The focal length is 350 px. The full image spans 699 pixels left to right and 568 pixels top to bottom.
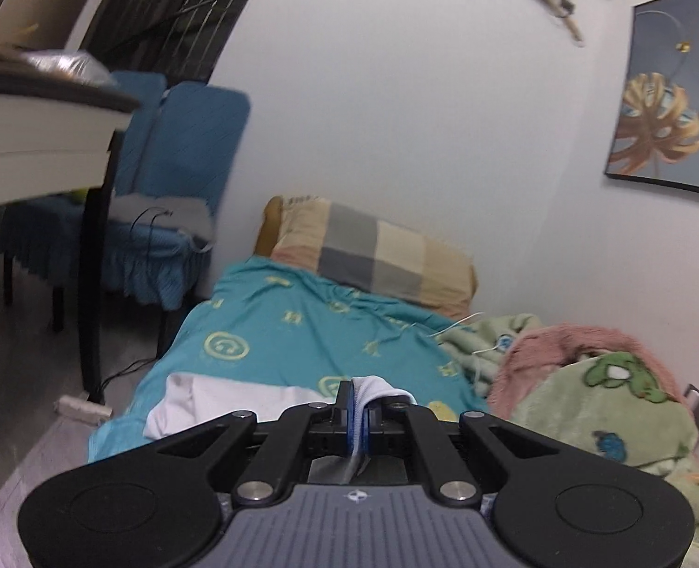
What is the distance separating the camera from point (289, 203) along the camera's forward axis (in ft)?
3.819

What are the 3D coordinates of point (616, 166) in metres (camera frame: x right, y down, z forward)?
(0.987, -0.459, 0.956)

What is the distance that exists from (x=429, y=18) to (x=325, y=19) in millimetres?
429

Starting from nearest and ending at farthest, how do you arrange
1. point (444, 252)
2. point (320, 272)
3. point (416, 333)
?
point (416, 333), point (320, 272), point (444, 252)

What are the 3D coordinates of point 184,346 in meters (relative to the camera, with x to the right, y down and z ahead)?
(-0.265, 0.097, 0.506)

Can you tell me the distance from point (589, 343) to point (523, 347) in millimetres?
159

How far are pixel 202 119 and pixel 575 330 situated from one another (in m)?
1.394

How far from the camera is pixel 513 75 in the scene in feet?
3.911

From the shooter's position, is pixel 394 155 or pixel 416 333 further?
pixel 394 155

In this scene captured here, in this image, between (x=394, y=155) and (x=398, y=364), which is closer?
(x=398, y=364)

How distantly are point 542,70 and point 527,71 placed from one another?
0.089 meters

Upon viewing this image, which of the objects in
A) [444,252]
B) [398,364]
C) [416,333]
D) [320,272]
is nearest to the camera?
[398,364]

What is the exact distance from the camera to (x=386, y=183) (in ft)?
4.313

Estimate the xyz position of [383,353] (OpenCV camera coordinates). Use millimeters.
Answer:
(71, 146, 722)

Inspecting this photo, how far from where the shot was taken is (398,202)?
1337 mm

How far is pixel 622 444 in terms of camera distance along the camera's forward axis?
344 millimetres

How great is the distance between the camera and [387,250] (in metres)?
1.114

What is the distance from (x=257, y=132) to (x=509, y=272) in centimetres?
122.0

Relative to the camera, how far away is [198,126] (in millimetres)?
1162

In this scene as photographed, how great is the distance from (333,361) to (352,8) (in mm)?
1363

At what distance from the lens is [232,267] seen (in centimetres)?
91.7

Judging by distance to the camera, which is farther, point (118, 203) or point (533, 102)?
point (533, 102)

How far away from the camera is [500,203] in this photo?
1.358 m
